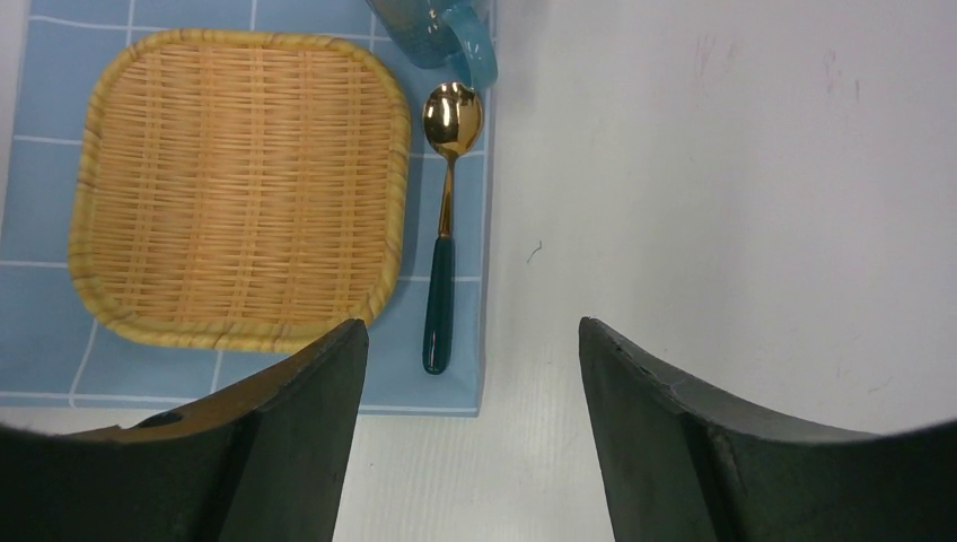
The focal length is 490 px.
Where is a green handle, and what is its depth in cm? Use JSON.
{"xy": [437, 343], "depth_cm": 29.9}
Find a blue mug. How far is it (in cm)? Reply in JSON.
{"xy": [420, 28], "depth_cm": 27.7}
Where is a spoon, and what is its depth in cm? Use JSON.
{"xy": [453, 104], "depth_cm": 30.4}
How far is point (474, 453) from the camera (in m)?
0.305
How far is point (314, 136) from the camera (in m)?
0.314
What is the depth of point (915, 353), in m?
0.317
